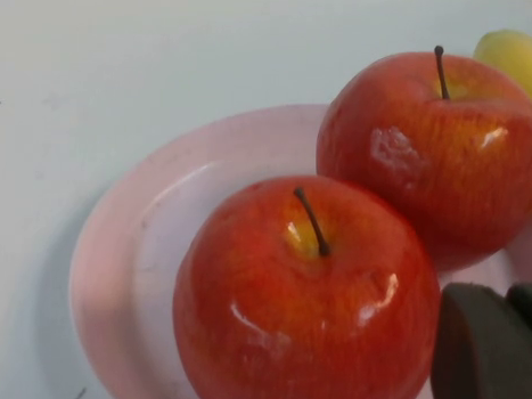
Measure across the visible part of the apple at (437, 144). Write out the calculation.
True span ≈ 7.8 cm
Opposite edges: (354, 76), (528, 218)
Span in the image = √((528 − 354)² + (218 − 76)²) = 225 px
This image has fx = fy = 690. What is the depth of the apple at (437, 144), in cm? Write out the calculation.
Depth = focal length × true span ÷ span in the image = 690 × 7.8 ÷ 225 = 23.9 cm
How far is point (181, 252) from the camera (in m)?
0.297
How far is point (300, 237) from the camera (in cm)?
19.5
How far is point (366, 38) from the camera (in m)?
0.414
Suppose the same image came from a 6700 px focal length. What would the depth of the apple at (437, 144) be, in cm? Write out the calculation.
Depth = focal length × true span ÷ span in the image = 6700 × 7.8 ÷ 225 = 232.3 cm
